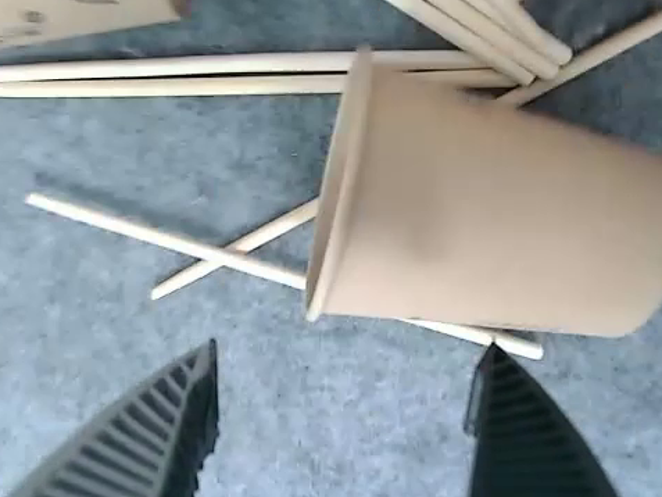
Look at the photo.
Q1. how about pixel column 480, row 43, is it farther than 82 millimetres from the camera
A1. Yes

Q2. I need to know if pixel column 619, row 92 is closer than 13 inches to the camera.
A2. Yes

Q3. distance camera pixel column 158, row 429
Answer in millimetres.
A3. 99 millimetres

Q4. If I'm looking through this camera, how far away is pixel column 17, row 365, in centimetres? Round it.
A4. 27 centimetres

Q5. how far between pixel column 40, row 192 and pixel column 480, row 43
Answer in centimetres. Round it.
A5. 17 centimetres

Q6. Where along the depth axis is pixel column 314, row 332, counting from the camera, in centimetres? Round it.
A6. 24 centimetres

